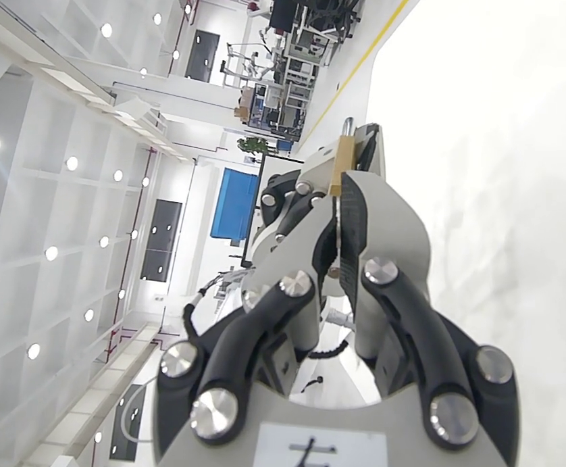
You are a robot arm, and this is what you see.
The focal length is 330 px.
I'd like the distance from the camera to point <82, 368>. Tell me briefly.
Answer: I'd estimate 17.8 feet.
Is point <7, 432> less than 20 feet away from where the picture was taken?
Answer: yes
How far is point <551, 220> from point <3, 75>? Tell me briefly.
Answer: Straight line: 15.0 feet.
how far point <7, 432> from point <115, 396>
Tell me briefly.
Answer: About 4.7 feet apart.
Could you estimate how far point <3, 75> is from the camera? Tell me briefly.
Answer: 10.7 feet.
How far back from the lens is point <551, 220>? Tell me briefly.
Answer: Estimated at 0.6 feet.
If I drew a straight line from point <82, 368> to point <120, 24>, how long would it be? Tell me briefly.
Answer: roughly 17.0 feet
